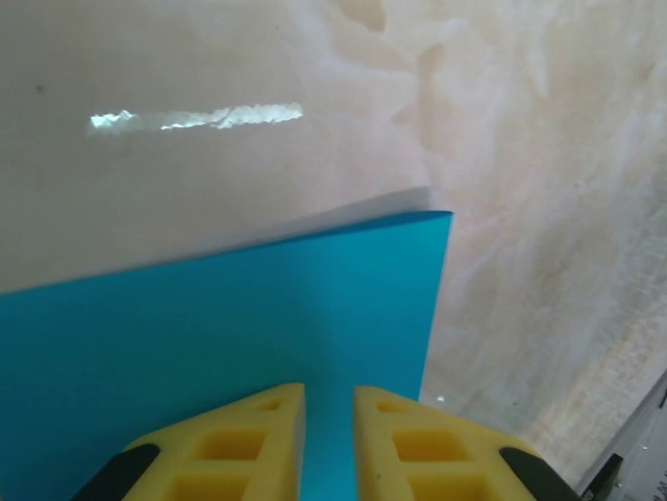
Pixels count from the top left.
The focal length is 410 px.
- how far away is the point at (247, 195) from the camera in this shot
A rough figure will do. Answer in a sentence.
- The depth of the point at (247, 195) is 70 millimetres.
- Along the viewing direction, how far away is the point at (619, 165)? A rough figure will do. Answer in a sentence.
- The distance between the camera and the point at (619, 165) comes out to 179 millimetres.
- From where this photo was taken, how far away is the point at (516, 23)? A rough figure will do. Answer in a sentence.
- Measured from the camera, the point at (516, 23) is 101 millimetres away.
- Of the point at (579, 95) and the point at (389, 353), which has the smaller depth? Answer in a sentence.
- In the depth comparison of the point at (579, 95) and the point at (389, 353), the closer one is the point at (389, 353).
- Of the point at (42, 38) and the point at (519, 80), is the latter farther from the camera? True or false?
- True.
